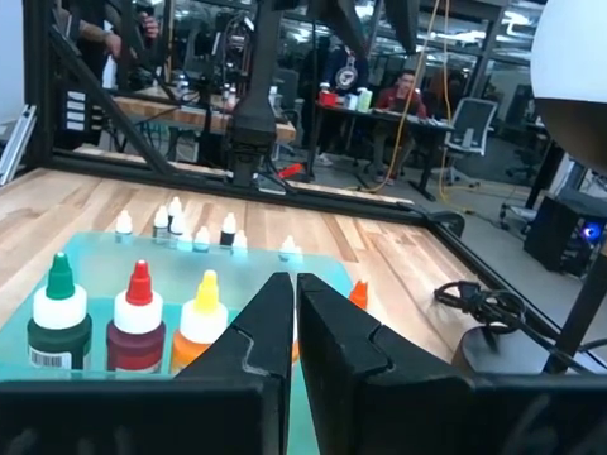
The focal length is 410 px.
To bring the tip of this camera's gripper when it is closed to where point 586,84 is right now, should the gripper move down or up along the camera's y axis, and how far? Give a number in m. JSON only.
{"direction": "up", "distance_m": 0.110}

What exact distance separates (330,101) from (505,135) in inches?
83.49

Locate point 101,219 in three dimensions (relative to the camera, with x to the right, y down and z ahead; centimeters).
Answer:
(-29.1, -1.2, 56.7)

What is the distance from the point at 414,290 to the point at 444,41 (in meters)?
4.370

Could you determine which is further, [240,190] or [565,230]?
[565,230]

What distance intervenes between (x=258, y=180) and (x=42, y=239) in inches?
16.63

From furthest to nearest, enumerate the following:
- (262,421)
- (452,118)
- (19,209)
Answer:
(452,118) > (19,209) > (262,421)

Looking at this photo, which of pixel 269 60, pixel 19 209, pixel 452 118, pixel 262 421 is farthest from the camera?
pixel 452 118

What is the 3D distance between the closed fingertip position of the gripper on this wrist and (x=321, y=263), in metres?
0.293

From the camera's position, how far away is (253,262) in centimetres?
39.1

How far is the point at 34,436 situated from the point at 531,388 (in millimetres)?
43

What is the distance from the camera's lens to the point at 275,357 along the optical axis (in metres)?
0.064

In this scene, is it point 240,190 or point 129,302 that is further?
point 240,190

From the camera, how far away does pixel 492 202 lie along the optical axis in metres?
4.688

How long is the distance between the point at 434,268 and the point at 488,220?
3894 mm

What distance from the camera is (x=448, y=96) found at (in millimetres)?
4422

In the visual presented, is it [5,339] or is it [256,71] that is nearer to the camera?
[5,339]

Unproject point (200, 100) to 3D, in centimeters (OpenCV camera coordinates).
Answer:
(-48.7, -59.9, 189.8)

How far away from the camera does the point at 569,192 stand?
3597 mm

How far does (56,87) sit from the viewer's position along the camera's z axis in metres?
0.692

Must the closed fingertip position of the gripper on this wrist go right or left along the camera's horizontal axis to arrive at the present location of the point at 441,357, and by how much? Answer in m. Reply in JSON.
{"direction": "right", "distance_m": 0.136}

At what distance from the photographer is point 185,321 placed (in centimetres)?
23.2

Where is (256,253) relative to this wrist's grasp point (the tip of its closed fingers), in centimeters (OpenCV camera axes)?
(-4.5, 0.6, 27.8)

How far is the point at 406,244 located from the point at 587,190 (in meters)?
3.837

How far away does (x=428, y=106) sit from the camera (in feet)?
14.698

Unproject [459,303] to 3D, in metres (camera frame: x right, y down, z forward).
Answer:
(0.181, 0.090, 0.500)

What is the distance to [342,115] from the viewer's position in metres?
4.265
